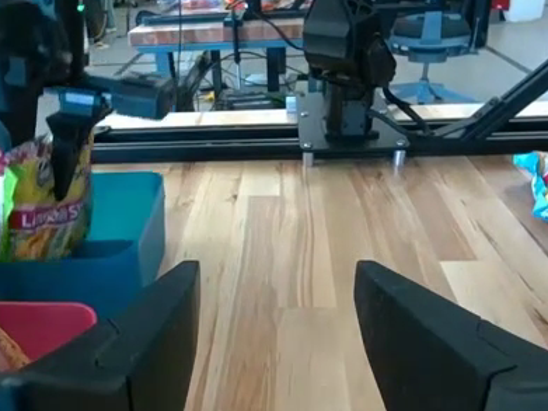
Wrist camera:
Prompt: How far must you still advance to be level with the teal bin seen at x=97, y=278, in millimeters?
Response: 173 mm.

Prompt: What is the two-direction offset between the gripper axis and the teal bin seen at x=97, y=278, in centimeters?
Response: Left 10.8 cm / down 9.5 cm.

